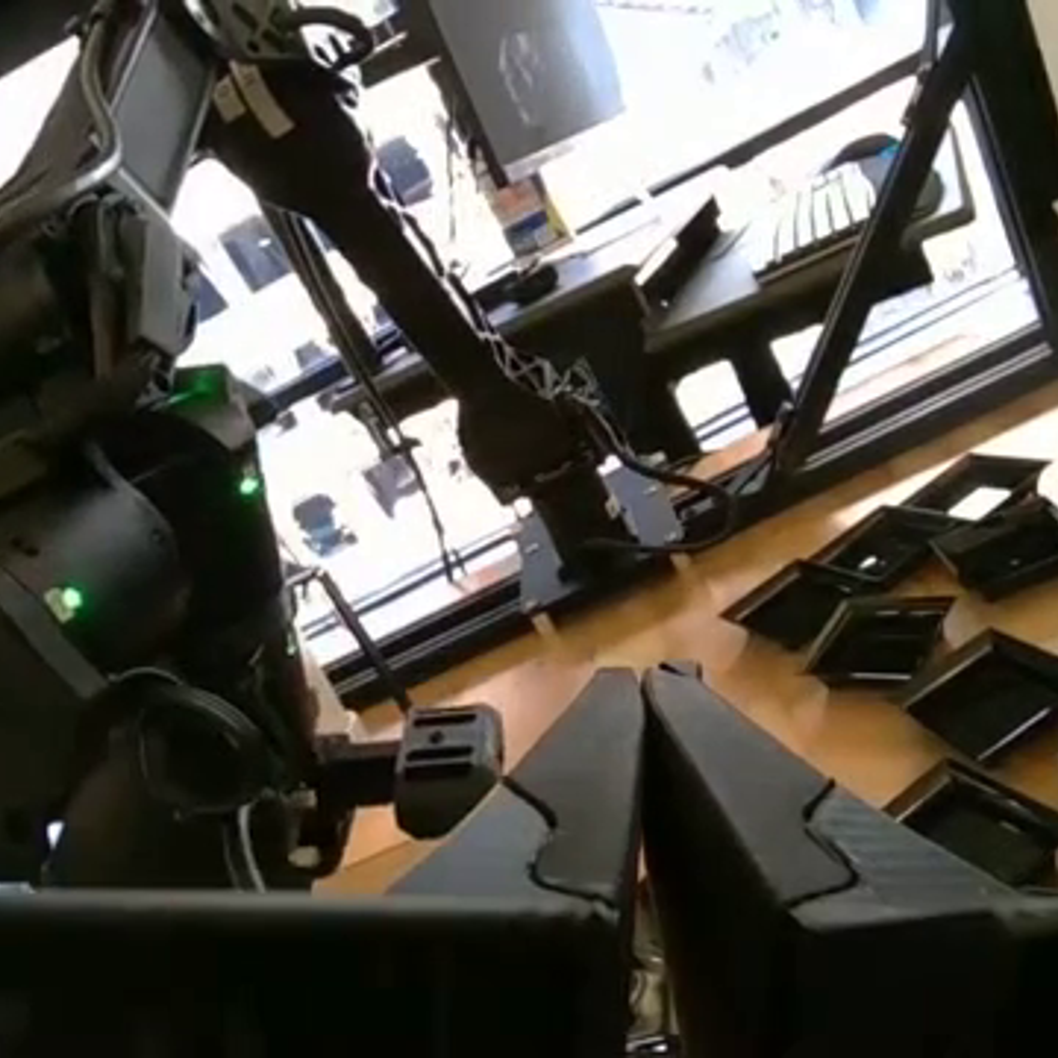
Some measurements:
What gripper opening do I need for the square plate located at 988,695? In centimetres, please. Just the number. 5.9
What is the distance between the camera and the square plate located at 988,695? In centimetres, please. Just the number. 39.0
